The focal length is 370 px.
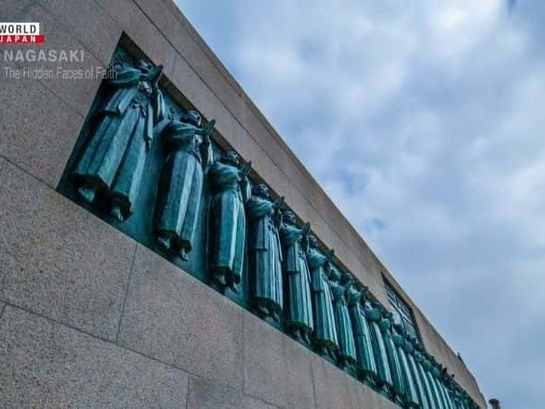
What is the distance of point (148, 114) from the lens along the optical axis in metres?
3.61

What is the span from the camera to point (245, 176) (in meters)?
5.19

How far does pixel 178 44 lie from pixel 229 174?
2212 mm

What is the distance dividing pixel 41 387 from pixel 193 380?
50.0 inches

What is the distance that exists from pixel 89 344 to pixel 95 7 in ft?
11.3

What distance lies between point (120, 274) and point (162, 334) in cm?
59

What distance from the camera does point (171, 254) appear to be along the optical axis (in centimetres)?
349

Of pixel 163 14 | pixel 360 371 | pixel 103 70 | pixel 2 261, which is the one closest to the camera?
pixel 2 261

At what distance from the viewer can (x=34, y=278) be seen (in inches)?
86.5

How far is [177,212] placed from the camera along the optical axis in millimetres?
3454

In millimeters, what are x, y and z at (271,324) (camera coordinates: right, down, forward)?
(-24, 1511, 4679)

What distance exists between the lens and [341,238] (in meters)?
8.93

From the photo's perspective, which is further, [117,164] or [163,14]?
[163,14]

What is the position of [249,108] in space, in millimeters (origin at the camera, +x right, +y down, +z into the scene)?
(-436, -1767, 6799)

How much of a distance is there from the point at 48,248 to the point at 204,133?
2.45 metres

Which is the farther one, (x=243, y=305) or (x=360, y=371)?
(x=360, y=371)

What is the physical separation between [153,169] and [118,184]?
87cm

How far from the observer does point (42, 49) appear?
299 centimetres

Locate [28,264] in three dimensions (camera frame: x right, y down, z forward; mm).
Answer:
(-1509, 368, 2198)

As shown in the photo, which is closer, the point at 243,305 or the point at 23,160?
the point at 23,160

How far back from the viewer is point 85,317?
2386mm

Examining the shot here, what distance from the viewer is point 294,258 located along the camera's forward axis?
553cm

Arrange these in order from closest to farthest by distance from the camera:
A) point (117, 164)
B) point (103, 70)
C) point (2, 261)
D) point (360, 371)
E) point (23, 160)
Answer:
point (2, 261) → point (23, 160) → point (117, 164) → point (103, 70) → point (360, 371)
